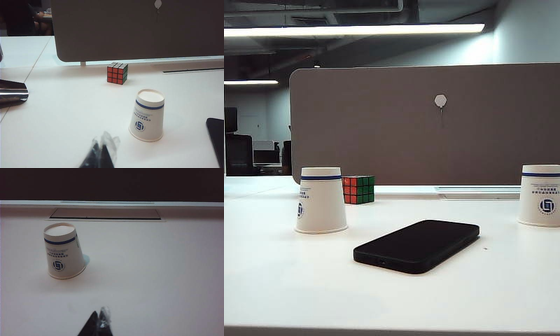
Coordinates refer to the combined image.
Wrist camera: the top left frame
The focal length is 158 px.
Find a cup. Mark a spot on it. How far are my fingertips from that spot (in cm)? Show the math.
Where the fingertips would meet: pixel (99, 148), depth ≈ 9.5 cm
Cup: pixel (147, 114), depth ≈ 29.1 cm
Forward = object depth − fingertip depth = 29.1 − 9.5 = 19.6 cm
Right of the fingertips ≈ 6.9 cm
Down from the fingertips ≈ 1.7 cm
Straight-line distance = √(forward² + right² + down²) = √(19.6² + 6.9² + 1.7²) = 20.8 cm
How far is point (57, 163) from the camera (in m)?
0.263
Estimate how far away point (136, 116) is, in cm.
30.6
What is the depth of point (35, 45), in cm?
96.0
